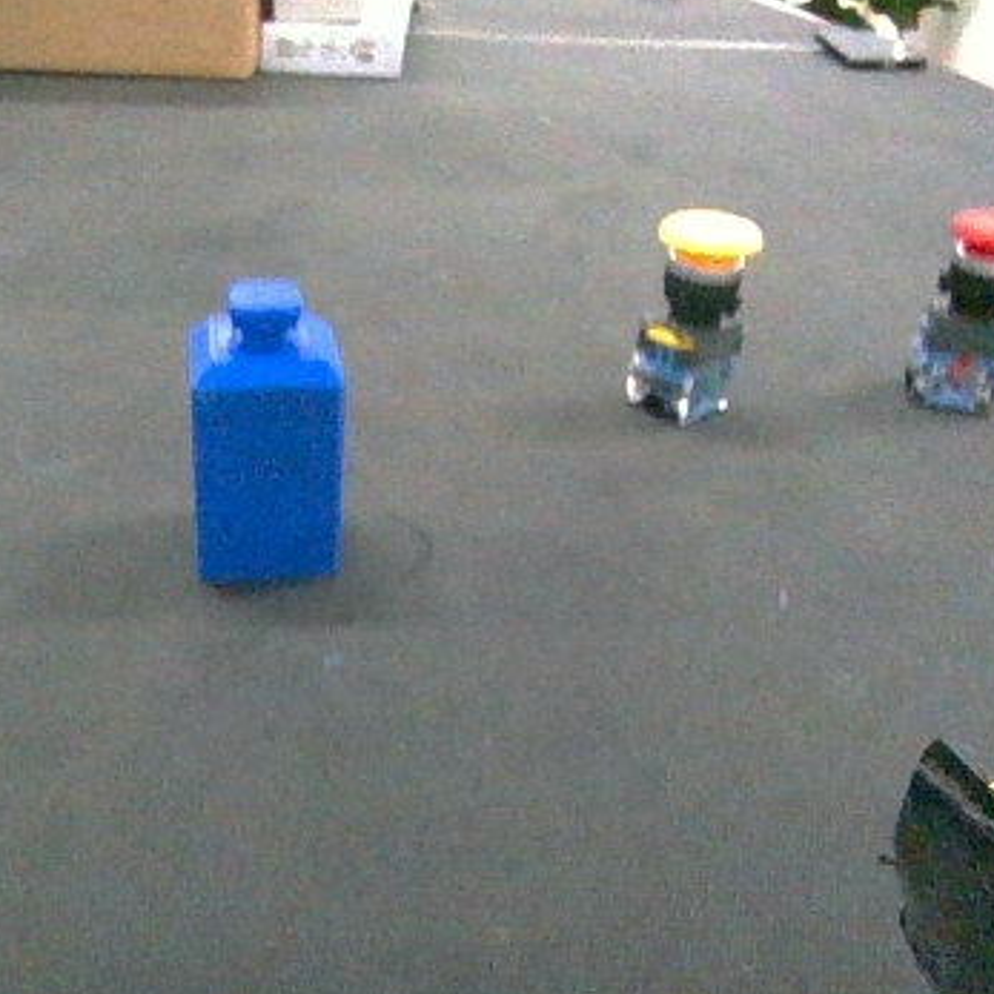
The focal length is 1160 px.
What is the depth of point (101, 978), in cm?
25.7
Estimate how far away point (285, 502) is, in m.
0.364
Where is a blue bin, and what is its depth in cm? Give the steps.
Position in the image: (270, 388)
Edge pixels: (264, 279), (275, 579)
Apparent size = √((275 - 264)² + (579 - 279)²) = 300 px
Real size ≈ 9.5 cm
Distance from the camera = focal length × real size / apparent size = 1160 × 9.5 / 300 = 36.7 cm
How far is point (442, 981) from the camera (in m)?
0.259
